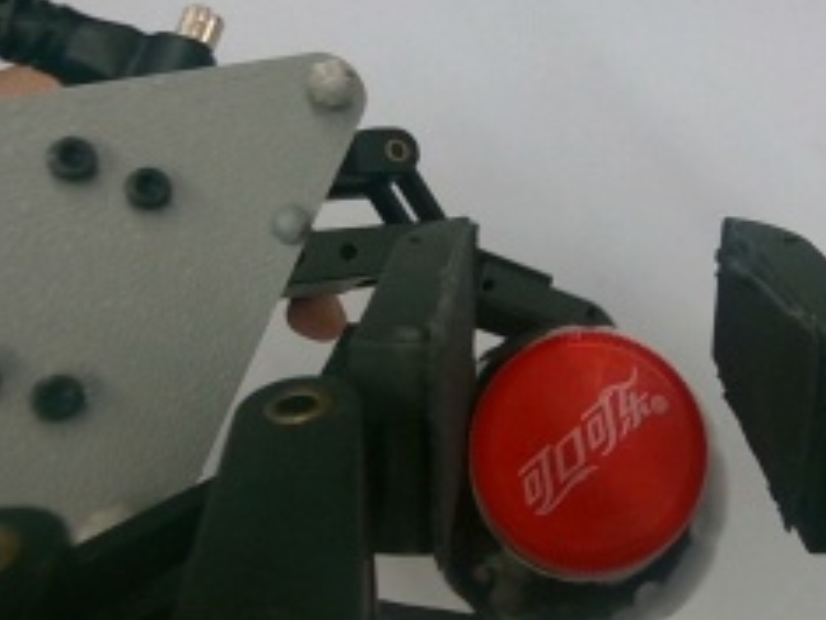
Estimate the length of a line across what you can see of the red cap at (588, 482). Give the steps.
Real span ≈ 2.9 cm
Opposite edges: (588, 331), (588, 579)
Span in pixels = 579 - 331 = 248 px
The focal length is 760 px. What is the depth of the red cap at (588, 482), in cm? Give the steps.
Depth = focal length · real span / span in pixels = 760 · 2.9 / 248 = 8.9 cm
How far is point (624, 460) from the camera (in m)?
0.089
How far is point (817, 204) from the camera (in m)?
0.315
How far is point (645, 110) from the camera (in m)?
0.332
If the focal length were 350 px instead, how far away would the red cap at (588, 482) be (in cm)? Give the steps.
Depth = focal length · real span / span in pixels = 350 · 2.9 / 248 = 4.1 cm
